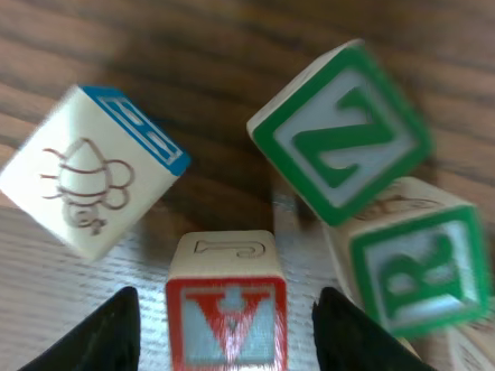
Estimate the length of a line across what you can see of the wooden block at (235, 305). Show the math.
True size: about 2.8 cm
Edge pixels: (167, 305), (286, 305)
Size in pixels = 286 - 167 = 119 px
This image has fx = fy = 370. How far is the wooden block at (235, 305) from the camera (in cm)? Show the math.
Depth = focal length * true size / size in pixels = 370 * 2.8 / 119 = 8.7 cm
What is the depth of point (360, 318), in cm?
7.4
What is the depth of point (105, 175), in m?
0.080
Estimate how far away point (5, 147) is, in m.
0.111
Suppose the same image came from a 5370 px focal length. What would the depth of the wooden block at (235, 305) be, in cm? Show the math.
Depth = focal length * true size / size in pixels = 5370 * 2.8 / 119 = 126.4 cm
